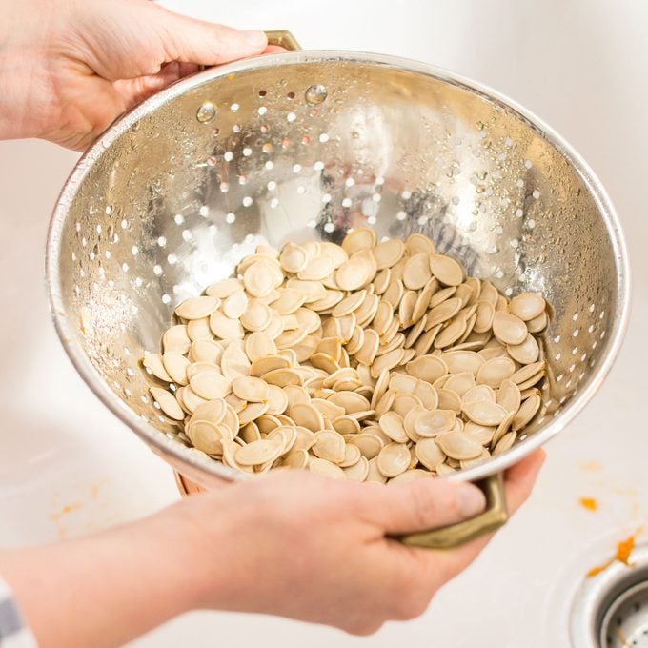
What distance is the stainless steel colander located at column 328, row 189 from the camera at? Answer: 67.8 centimeters, roughly.
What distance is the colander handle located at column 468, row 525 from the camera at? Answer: 46.9 centimeters, roughly.
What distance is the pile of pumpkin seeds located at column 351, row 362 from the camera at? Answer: 64.3 centimeters, roughly.
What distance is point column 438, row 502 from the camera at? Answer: 46.8 centimeters, roughly.
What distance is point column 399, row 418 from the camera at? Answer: 60.3 centimeters, roughly.
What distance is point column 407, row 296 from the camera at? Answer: 65.1 centimeters, roughly.
